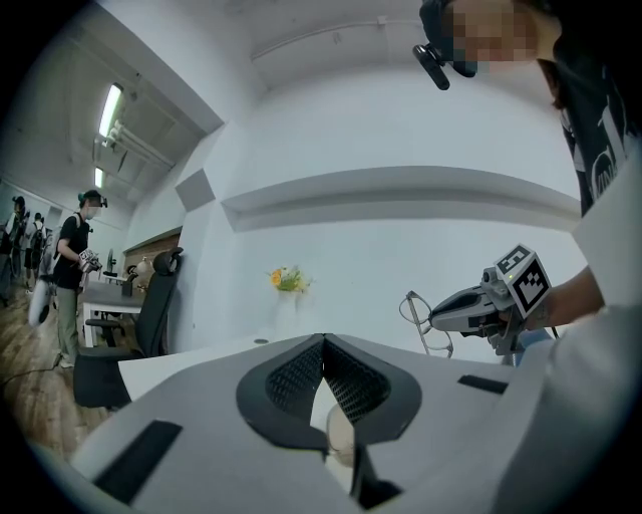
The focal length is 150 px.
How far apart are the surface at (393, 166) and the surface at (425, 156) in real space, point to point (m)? 0.157 m.
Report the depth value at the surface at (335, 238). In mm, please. 693 mm.
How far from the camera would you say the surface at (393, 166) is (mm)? 512 mm.
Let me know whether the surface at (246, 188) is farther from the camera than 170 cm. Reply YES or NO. NO.
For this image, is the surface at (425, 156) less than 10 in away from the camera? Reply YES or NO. NO.
